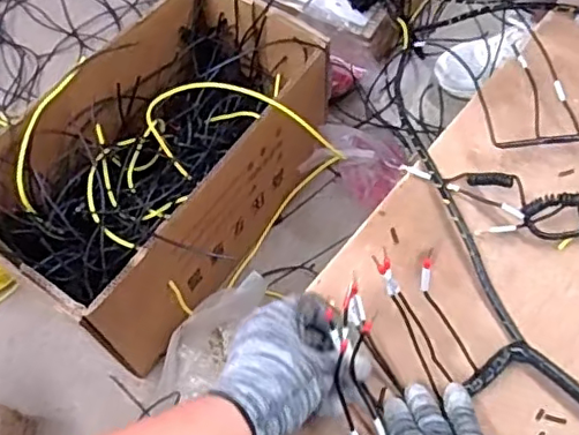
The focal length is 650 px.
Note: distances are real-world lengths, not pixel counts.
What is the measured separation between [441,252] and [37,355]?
0.530m

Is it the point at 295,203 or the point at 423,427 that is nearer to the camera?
the point at 423,427

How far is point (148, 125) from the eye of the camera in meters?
0.759

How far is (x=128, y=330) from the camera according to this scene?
661 mm

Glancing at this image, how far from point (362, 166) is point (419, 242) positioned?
0.323 m

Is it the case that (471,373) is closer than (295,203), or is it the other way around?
(471,373)

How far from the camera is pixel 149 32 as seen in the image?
0.750 meters

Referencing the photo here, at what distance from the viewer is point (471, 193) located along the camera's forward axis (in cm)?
56.3

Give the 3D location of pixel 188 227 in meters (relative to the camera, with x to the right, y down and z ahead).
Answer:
(-0.102, 0.010, 0.668)

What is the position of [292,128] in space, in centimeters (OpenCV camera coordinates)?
(0.4, -10.4, 75.9)

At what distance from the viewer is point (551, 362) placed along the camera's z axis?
19.83 inches

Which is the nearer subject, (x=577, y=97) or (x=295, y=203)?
(x=577, y=97)

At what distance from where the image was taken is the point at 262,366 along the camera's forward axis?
0.410 meters

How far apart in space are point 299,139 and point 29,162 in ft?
0.999

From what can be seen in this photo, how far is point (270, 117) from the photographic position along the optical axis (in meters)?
0.694

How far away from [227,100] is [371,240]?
1.153 ft

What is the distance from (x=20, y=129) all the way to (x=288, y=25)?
12.28 inches

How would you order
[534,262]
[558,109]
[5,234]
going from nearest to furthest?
1. [534,262]
2. [558,109]
3. [5,234]

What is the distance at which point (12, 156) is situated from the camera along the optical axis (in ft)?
2.269

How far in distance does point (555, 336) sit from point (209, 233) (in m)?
0.370

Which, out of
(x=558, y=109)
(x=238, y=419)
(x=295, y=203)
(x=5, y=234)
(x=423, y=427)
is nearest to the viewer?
(x=238, y=419)

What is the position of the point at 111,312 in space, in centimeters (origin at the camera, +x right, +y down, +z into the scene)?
(-16.4, 8.6, 61.7)

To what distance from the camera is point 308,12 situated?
3.010 ft
